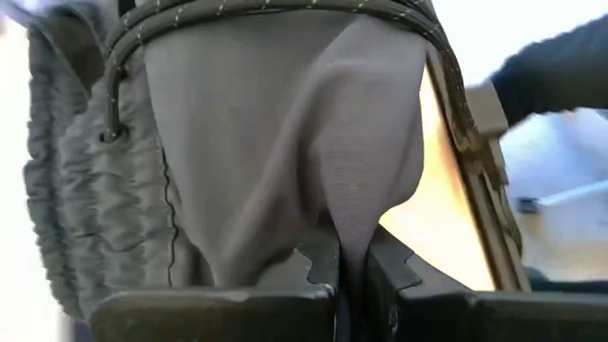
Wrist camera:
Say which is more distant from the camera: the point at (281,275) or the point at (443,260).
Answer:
point at (443,260)
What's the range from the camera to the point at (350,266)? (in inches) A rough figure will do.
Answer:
3
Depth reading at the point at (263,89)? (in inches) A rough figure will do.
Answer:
5
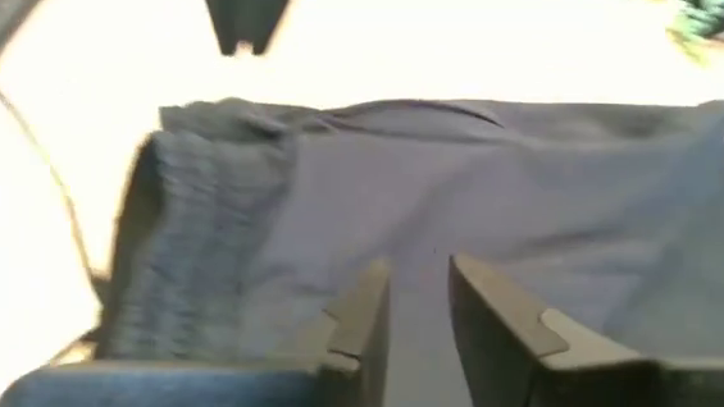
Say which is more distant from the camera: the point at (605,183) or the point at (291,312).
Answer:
point at (605,183)
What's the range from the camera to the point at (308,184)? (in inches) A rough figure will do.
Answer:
10
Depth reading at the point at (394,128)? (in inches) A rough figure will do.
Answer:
11
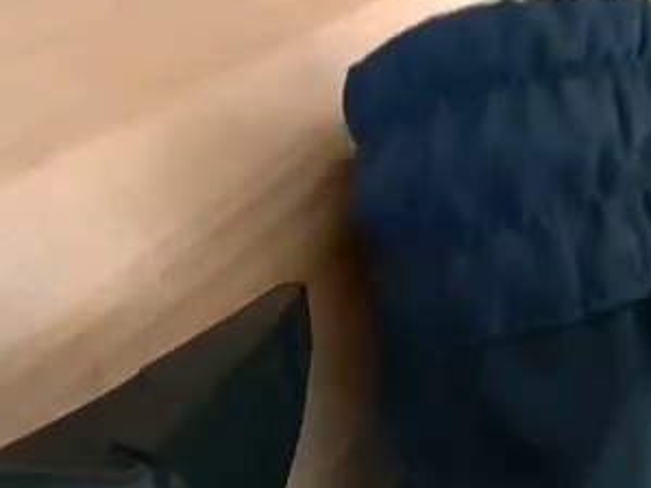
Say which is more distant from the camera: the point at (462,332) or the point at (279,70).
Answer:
point at (279,70)
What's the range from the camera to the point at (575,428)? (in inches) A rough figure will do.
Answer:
4
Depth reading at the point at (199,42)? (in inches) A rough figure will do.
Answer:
5
